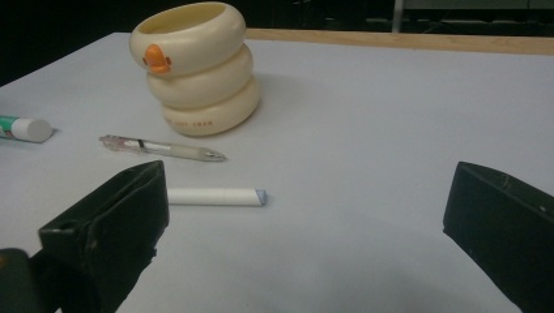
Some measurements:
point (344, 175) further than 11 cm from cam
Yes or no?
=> Yes
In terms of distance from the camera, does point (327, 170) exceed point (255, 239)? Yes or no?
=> Yes
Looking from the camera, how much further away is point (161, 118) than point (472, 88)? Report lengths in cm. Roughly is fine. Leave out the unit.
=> 5
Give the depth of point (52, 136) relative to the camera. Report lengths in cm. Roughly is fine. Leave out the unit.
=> 33
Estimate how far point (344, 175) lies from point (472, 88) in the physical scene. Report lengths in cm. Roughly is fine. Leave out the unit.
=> 17
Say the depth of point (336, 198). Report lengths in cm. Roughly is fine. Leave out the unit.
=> 20
